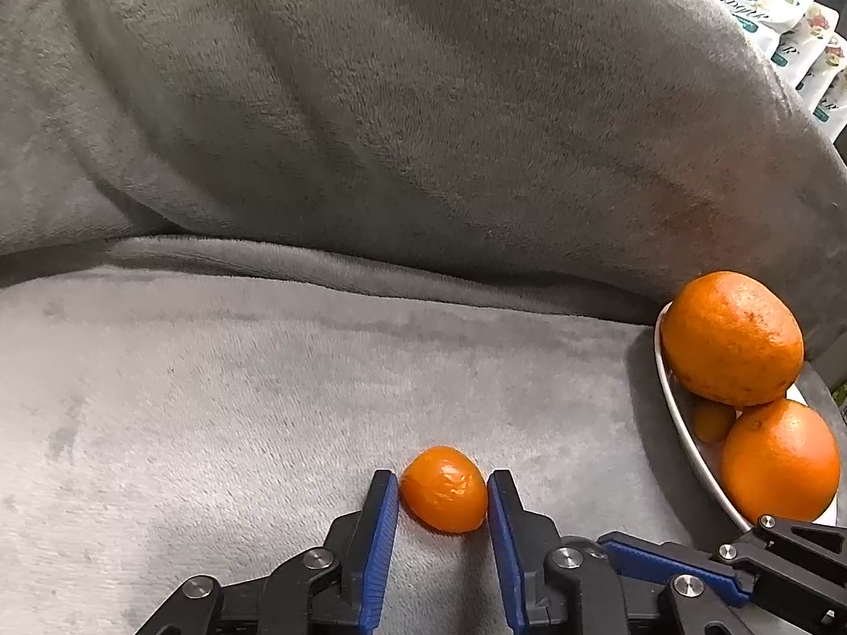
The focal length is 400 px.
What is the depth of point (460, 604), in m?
0.111
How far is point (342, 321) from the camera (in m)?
0.162
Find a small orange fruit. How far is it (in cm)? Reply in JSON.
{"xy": [443, 489], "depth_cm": 11.6}
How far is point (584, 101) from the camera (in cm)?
11.6
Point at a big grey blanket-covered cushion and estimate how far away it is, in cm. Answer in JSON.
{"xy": [418, 107], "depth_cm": 11.6}
